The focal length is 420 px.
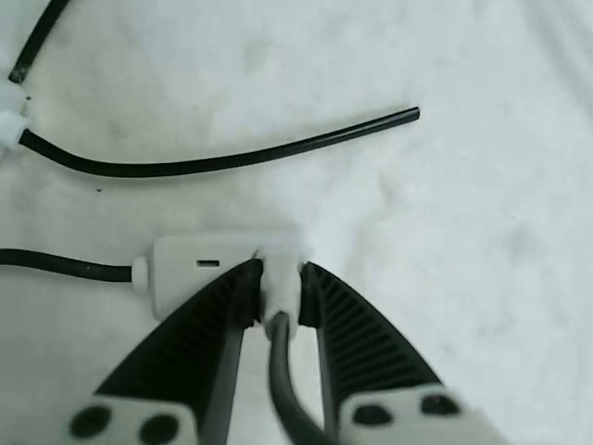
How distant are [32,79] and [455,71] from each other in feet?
0.425

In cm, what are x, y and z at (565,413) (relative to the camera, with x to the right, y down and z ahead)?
(9.4, 6.9, 15.1)

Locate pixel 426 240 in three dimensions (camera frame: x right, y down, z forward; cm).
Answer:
(4.0, 0.6, 13.8)

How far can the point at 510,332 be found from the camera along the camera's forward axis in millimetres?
144

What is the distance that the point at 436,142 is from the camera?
132 mm

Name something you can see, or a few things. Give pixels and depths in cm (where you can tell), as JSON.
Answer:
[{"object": "white outlet socket", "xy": [190, 271], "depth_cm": 13.4}, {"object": "loose black cord", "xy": [233, 160]}, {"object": "white plug", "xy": [280, 290], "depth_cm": 12.2}]

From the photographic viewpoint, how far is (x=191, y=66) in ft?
0.418

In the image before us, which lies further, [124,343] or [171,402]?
[124,343]

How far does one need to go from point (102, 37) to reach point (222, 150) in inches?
1.89

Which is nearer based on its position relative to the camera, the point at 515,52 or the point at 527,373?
the point at 515,52

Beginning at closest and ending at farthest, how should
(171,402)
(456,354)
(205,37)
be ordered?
(171,402), (205,37), (456,354)

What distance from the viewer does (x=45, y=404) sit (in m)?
0.151

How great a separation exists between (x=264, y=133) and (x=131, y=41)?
0.048 meters

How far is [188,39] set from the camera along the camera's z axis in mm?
126

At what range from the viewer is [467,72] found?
0.127m

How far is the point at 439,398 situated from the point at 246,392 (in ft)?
0.278

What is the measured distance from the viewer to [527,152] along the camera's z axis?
0.432ft

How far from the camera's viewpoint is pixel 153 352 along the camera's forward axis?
3.65 inches
